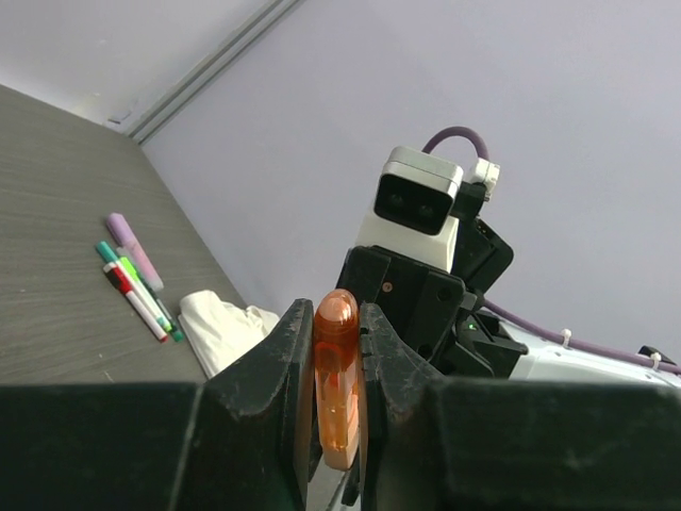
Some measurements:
Is point (x=483, y=320) nearer the camera than point (x=666, y=114), or is it the reverse? Point (x=483, y=320).
How far does the camera sit from point (x=33, y=125)? Roughly is fine. Write numbers in words. Six hundred four millimetres.
how far is it point (x=125, y=468) to point (x=518, y=297)
Roughly is fine. Write numbers in words. Seven hundred seventy-two millimetres.
Say which is nearer to the lens: point (x=125, y=468) or point (x=518, y=297). Point (x=125, y=468).
